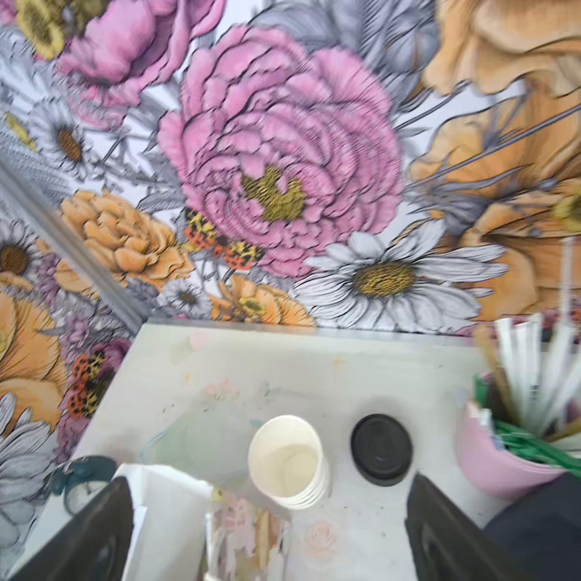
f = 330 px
Operator: how much distance between gripper fingers and the cup located at (289, 468)
Give it in cm. Round it. Return JSON.
Robot: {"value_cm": 35}
